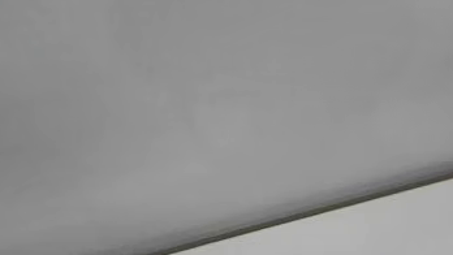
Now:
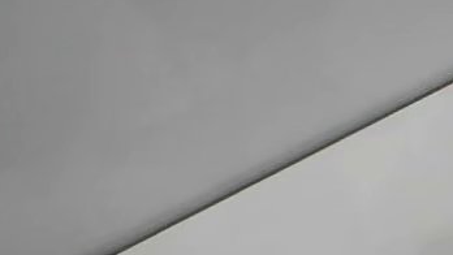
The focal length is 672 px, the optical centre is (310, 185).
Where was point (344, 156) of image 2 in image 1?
[447, 207]
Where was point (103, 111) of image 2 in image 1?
[173, 65]
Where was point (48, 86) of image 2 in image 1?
[111, 5]
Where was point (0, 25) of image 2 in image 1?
out of view
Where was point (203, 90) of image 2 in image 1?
[306, 74]
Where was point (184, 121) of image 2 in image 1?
[268, 111]
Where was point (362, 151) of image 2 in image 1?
out of view
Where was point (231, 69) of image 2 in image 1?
[348, 54]
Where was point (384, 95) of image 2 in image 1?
out of view
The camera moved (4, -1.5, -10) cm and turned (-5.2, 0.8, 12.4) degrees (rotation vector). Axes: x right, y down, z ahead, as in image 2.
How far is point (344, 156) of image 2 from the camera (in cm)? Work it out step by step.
Same point in image 1: (447, 207)
Lens distortion: small
Corrected for the turn = (447, 207) rotated by (5.2, -0.8, -12.4) degrees = (433, 117)
Disparity in x = 433 − 344 = 89 px
Pixels from centre = 433 − 310 = 123 px
Depth = (focal length × move right − pixels from centre × move ahead) ÷ disparity = (672 × 4 − 123 × (-10)) ÷ 89 = (2688 − (-1230)) ÷ 89 = 3918 ÷ 89 = 44.0 cm
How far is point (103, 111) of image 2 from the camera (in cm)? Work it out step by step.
Same point in image 1: (173, 65)
Lens distortion: small
Corrected for the turn = (173, 65) rotated by (5.2, -0.8, -12.4) degrees = (131, 35)
Disparity in y = 35 − 111 = -76 px
Pixels from centre = 35 − 185 = -150 px
Depth = (focal length × move down − pixels from centre × move ahead) ÷ disparity = (672 × (-1.5) − (-150) × (-10)) ÷ (-76) = (-1008 − 1500) ÷ (-76) = -2508 ÷ (-76) = 33.0 cm
